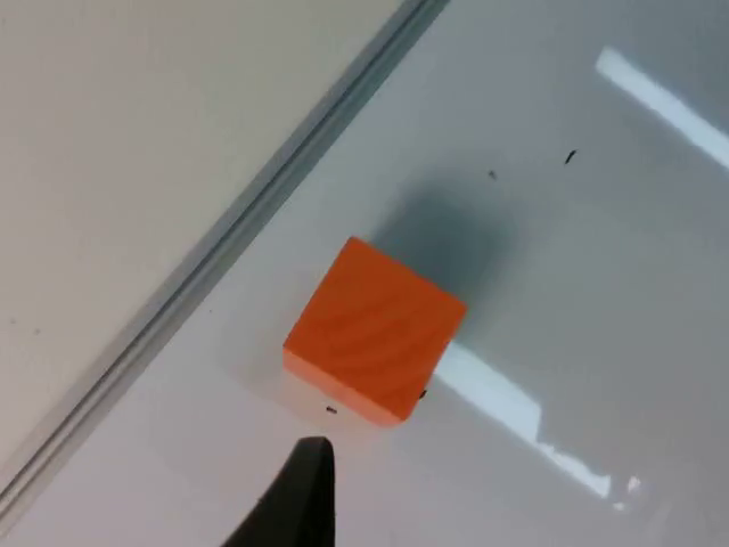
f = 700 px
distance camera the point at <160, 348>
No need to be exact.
Around 11 inches.
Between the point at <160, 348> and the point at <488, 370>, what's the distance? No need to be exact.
Around 5 inches.
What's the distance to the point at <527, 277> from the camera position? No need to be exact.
Around 12 inches.
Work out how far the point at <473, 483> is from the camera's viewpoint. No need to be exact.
Around 11 inches.
